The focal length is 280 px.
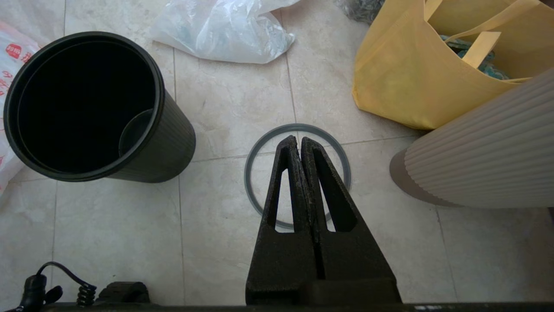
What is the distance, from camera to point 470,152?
0.410 m

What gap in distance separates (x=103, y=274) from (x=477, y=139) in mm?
791

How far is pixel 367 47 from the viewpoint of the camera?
2.018ft

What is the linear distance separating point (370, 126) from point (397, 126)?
2.64 inches

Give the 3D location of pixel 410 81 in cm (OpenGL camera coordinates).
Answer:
(26.3, 14.8, -54.4)

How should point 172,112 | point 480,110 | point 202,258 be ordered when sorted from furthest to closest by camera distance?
point 202,258, point 172,112, point 480,110

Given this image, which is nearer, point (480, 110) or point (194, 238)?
point (480, 110)

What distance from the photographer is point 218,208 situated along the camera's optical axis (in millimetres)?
664

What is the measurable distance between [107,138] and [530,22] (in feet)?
2.741

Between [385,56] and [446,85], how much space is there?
169 millimetres

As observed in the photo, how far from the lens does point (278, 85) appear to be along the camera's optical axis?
0.727m

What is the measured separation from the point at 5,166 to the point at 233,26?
0.606 m

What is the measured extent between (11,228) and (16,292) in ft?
0.489

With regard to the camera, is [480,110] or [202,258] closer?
[480,110]

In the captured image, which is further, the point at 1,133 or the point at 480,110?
the point at 1,133

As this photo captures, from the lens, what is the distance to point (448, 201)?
603mm

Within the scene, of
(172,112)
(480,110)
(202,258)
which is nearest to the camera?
(480,110)

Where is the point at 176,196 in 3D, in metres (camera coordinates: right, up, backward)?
(-0.246, -0.098, -0.672)

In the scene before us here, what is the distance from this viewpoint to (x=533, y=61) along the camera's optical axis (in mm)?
467

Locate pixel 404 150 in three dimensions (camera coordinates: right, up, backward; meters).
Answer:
(0.283, 0.012, -0.616)

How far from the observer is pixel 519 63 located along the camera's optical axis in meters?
0.491

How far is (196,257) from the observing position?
0.641 meters

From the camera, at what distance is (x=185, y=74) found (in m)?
0.736
